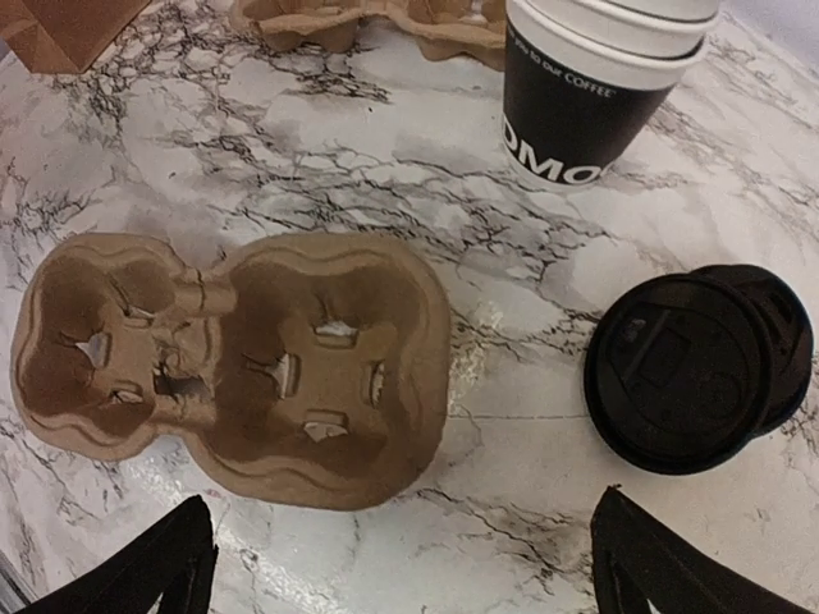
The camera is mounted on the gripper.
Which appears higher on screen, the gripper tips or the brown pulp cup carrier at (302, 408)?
the brown pulp cup carrier at (302, 408)
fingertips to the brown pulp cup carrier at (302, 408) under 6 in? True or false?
true
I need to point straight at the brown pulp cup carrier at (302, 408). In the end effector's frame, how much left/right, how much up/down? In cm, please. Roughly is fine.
left 4 cm; down 4 cm
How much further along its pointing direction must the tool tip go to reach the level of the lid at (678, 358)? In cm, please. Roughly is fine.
7 cm
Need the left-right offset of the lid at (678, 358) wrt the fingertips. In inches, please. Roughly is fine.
right 4 in
